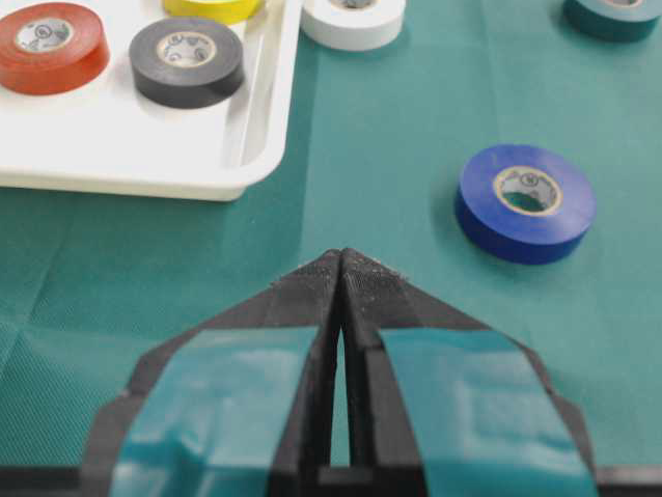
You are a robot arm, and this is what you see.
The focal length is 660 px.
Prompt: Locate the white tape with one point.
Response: column 354, row 20

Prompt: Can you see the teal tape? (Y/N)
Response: Y

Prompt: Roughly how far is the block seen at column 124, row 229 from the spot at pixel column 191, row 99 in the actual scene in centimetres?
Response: block not found

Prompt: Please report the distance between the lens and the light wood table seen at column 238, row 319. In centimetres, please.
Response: not visible

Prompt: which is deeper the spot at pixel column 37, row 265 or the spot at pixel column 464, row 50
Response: spot at pixel column 464, row 50

